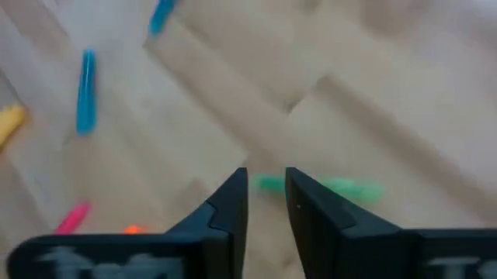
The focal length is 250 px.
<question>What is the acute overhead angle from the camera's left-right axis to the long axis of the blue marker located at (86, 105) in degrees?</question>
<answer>88 degrees</answer>
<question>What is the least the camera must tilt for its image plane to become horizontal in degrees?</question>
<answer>17 degrees</answer>
